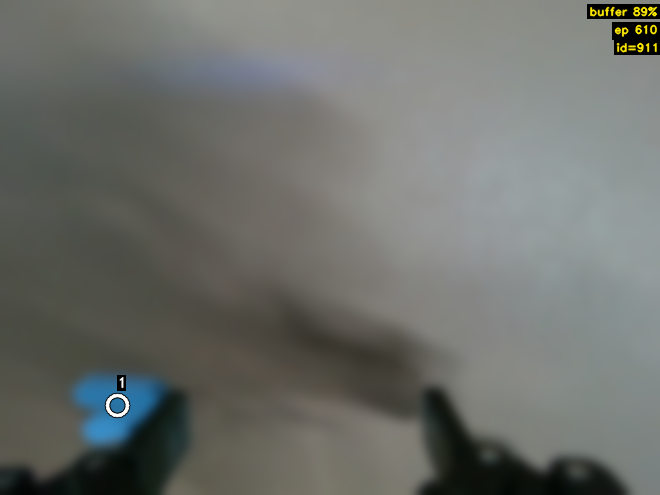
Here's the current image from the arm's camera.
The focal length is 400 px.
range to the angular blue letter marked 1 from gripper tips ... 71 mm
